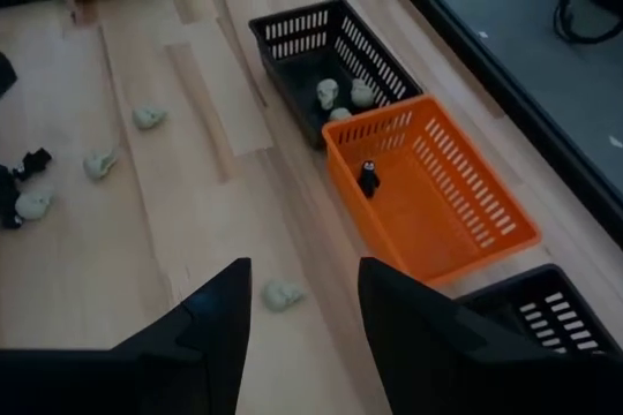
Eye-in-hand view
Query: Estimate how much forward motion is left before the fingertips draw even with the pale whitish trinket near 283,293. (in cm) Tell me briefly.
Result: Close to 15.7 cm.
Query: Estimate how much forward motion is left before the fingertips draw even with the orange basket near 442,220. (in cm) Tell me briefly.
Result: Close to 21.8 cm.
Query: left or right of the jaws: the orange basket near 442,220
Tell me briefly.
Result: Confirmed: right.
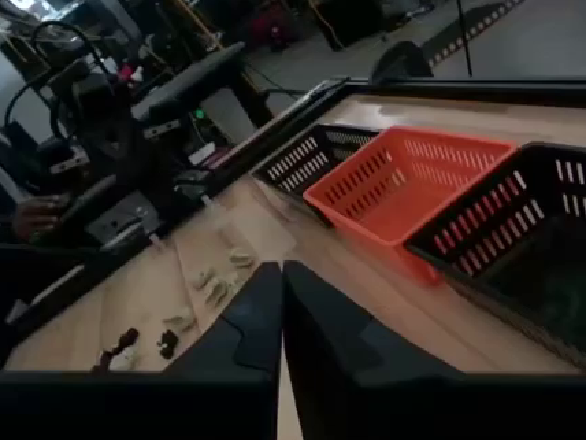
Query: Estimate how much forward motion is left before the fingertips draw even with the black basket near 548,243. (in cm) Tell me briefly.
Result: Close to 15.9 cm.
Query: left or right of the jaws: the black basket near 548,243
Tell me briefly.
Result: Confirmed: right.
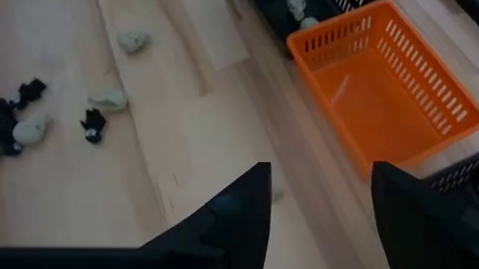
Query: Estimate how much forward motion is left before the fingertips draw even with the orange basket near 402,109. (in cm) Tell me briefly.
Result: Close to 23.4 cm.
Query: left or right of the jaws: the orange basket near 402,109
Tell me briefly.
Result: Confirmed: right.
